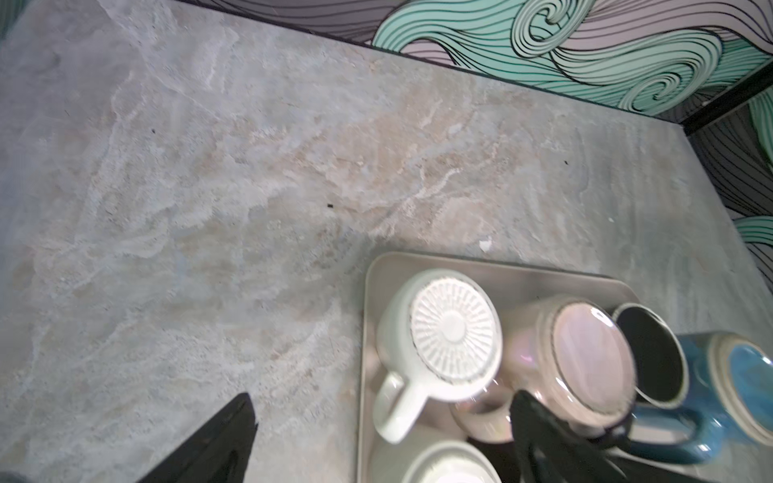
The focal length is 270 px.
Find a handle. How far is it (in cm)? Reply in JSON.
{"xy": [393, 423], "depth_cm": 18.6}
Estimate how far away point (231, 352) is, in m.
0.24
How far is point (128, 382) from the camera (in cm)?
21.8
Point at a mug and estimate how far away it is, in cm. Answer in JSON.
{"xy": [428, 458], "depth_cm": 18.3}
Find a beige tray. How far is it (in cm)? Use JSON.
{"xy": [513, 284], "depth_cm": 33.8}
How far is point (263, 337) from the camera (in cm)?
25.1
